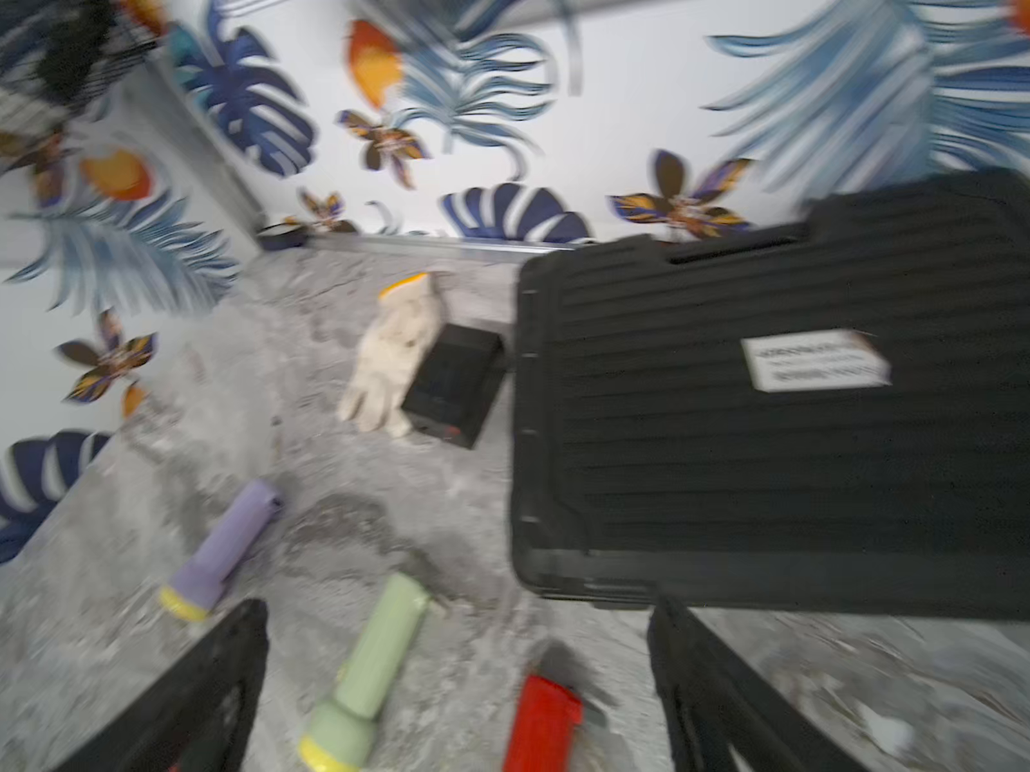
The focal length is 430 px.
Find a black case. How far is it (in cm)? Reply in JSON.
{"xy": [800, 435], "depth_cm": 25.7}
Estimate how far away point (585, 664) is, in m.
0.295
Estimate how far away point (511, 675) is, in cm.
30.4
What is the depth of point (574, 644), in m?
0.303
